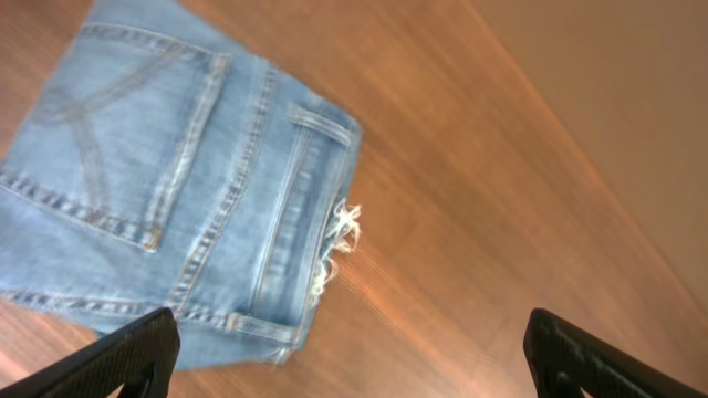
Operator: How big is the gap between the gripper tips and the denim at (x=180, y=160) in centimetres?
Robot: 20.0 cm.
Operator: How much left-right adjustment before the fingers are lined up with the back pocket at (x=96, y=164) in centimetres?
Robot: Left 16.8 cm.
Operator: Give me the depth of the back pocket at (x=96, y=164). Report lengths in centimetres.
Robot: 23.2 cm.
